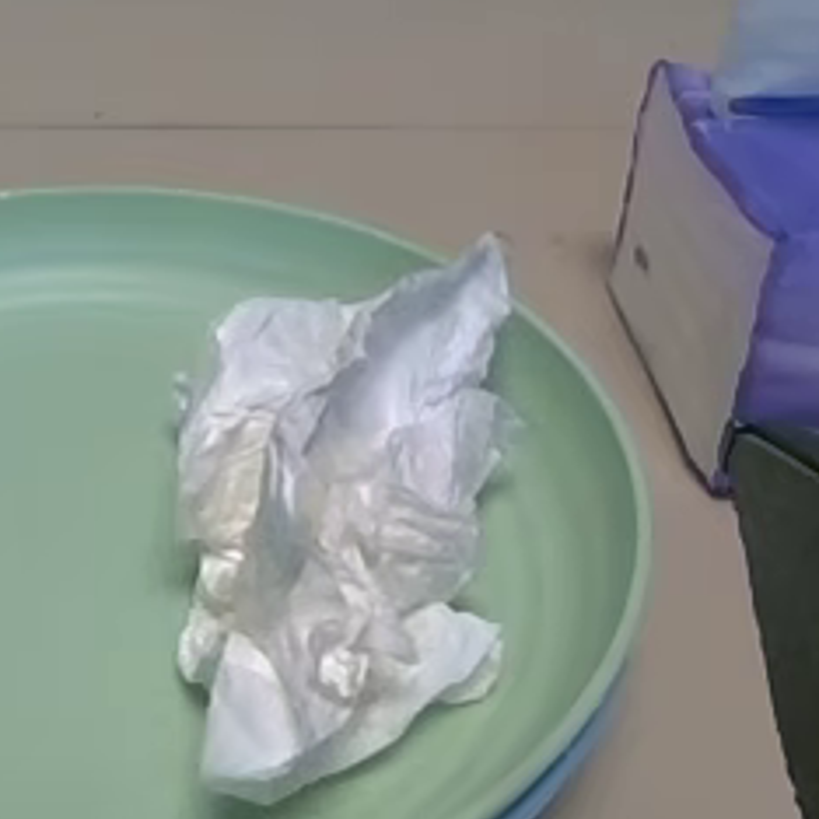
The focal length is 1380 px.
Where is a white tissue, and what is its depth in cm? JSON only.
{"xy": [341, 428], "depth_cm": 19.2}
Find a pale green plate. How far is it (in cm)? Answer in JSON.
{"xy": [40, 316], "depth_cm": 29.3}
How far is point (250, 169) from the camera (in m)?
0.40
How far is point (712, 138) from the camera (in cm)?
27.0
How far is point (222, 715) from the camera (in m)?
0.17
